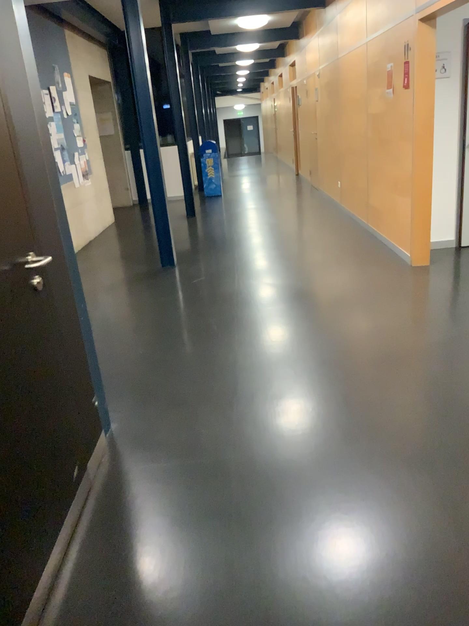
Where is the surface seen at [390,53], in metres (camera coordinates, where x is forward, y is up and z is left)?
(4.63, 2.24, -1.40)

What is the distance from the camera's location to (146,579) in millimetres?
1722

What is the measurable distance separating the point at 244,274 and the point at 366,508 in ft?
10.6

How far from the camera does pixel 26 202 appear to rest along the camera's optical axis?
5.89 feet

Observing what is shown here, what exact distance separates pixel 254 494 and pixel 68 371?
886mm

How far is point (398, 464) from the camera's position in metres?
2.15

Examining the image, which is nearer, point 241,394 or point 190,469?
point 190,469

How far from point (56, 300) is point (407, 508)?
1.54m

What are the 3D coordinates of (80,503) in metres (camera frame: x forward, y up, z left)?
(2.10, -0.79, 0.61)

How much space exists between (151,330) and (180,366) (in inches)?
27.9

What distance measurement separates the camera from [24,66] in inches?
68.7

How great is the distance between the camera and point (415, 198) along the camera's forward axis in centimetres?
453

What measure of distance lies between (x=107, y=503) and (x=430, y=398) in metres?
1.61

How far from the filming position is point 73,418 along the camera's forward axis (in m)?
2.10

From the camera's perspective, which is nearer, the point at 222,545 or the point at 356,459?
the point at 222,545

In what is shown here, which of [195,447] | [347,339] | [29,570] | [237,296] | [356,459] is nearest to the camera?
[29,570]

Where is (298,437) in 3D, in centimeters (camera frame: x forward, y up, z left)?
(240, -61, -30)

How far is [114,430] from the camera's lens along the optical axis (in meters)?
2.62

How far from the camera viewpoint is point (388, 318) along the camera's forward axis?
364 centimetres

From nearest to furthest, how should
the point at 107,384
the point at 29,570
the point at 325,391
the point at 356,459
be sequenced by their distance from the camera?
the point at 29,570 → the point at 356,459 → the point at 325,391 → the point at 107,384

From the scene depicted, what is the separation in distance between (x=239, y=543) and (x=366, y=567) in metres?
0.44

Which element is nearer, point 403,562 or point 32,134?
point 403,562

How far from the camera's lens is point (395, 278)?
445 cm
